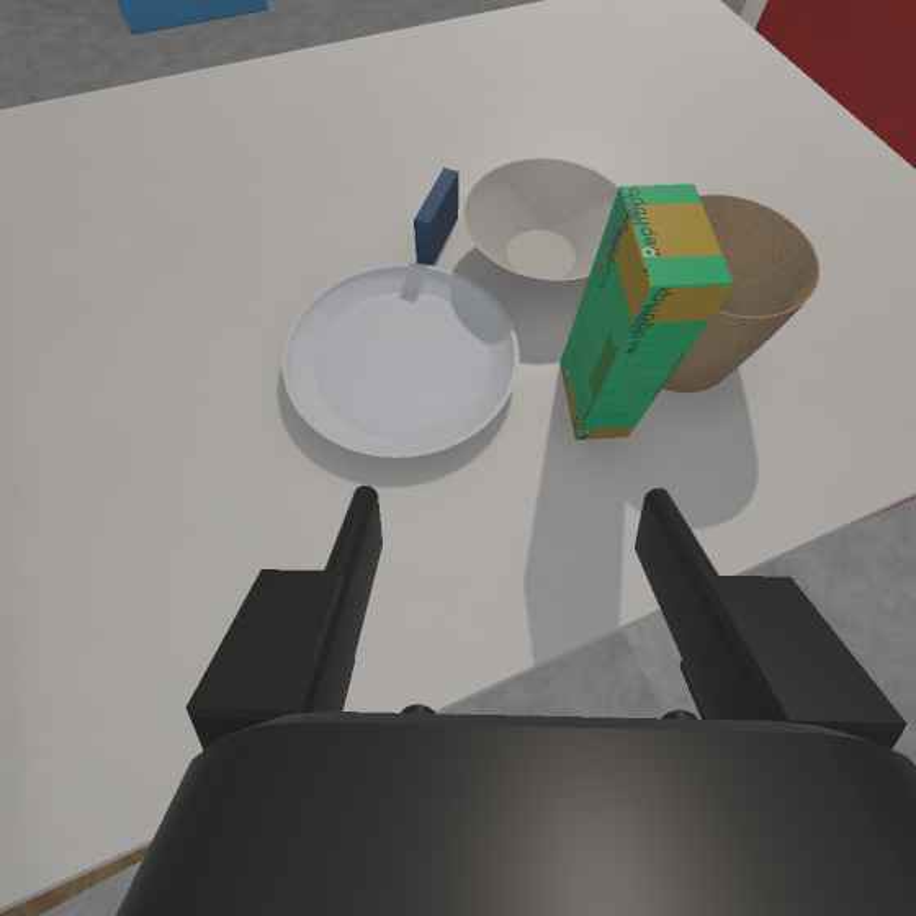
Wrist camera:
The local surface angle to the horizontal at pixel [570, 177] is 53°.
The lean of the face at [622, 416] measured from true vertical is 0°.
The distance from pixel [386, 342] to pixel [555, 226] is 187 mm.
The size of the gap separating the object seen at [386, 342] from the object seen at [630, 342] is 33 mm.
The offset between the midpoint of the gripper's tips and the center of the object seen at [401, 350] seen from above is 194 mm.
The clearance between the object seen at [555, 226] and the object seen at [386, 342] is 19 mm.
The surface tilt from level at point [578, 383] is 90°.
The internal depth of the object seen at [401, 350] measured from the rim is 11 mm.
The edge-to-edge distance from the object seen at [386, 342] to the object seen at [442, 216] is 10 mm.
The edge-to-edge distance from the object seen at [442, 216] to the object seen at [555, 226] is 15 mm.
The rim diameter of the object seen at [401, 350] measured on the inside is 166 mm.
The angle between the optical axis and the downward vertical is 25°.
